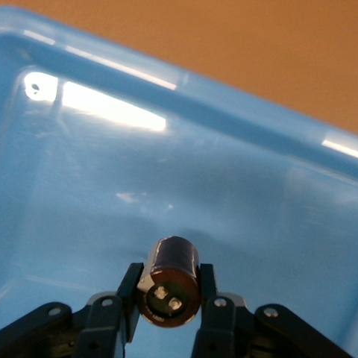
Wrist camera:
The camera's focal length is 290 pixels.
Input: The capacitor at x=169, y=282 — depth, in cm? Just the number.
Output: 12.7
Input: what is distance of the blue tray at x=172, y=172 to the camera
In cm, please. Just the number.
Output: 19.9
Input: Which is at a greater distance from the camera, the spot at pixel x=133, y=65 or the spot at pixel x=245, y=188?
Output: spot at pixel x=245, y=188
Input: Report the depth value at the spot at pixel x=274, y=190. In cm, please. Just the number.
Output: 20.0
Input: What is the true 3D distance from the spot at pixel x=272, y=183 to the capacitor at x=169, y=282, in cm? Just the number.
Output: 10.9
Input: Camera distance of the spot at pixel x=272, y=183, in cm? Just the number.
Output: 20.0
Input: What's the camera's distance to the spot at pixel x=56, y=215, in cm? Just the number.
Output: 20.2
